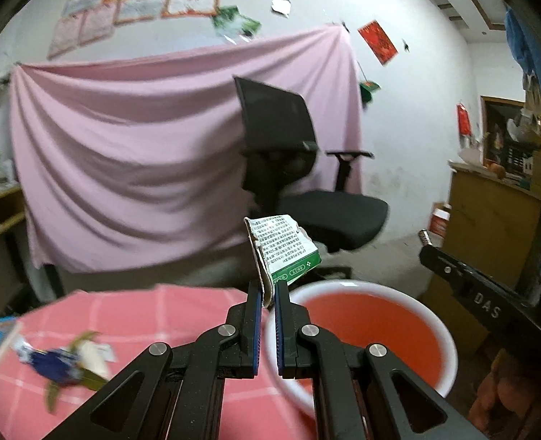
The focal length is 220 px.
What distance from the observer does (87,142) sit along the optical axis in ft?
2.08

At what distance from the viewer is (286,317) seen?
0.09 meters

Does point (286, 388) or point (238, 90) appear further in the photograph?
point (238, 90)

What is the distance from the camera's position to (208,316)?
257 millimetres

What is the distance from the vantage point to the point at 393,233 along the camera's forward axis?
1623 millimetres

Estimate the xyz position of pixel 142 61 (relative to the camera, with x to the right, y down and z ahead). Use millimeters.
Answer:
(-529, -677, 637)

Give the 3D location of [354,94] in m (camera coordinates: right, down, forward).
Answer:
(0.470, -0.706, 1.033)

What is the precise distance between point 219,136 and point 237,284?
781 mm

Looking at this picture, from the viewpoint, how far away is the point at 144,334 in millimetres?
209

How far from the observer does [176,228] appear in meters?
0.91

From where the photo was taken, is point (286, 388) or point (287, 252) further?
point (286, 388)

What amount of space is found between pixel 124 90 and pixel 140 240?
662 millimetres

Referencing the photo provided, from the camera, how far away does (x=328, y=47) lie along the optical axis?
0.93 metres

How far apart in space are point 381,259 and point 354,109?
98.5cm

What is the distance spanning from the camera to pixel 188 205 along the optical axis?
0.92 m

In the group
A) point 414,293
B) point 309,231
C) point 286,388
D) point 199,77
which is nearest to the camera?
point 286,388

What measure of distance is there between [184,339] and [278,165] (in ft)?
1.53

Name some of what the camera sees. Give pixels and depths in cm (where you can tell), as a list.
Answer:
- red basin (365,334): 34.4 cm
- black office chair (293,175)
- wooden cabinet (491,218)
- pink checked tablecloth (156,312): 24.5 cm
- pink hanging sheet (138,168): 76.1 cm
